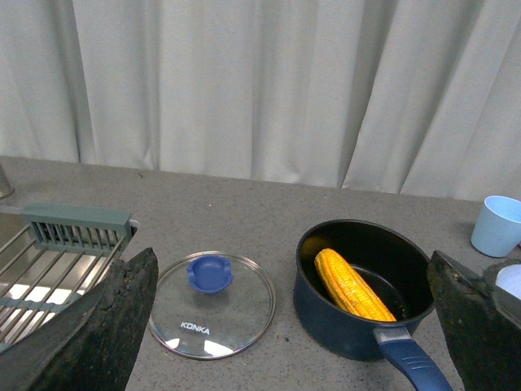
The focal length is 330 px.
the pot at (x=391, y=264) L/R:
Right.
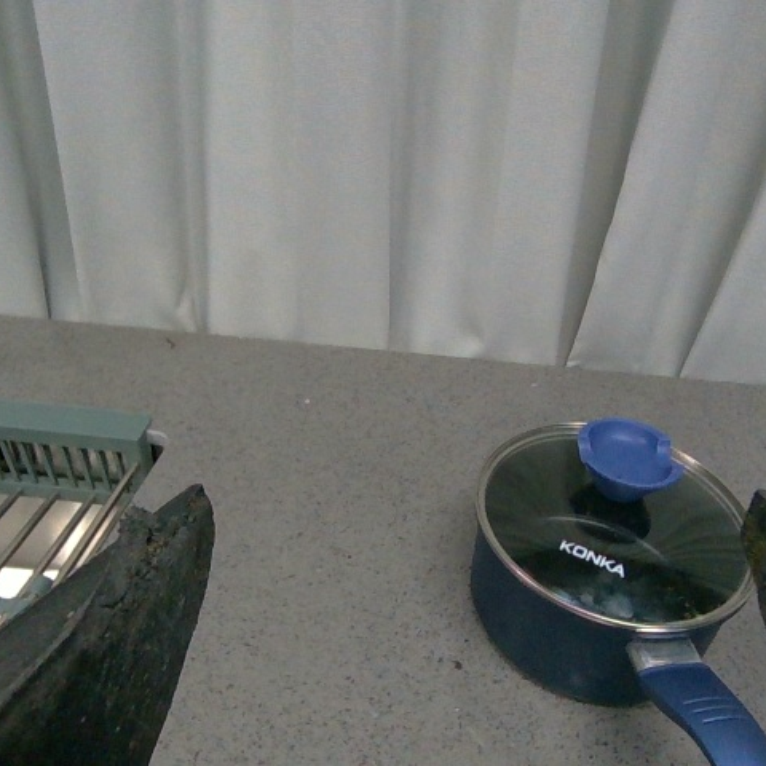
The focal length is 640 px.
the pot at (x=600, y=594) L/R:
Right.
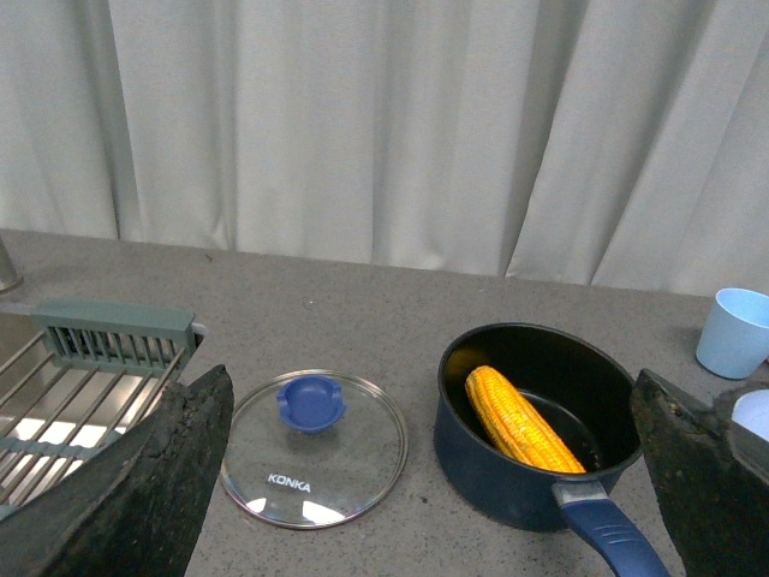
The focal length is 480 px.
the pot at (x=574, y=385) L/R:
Right.
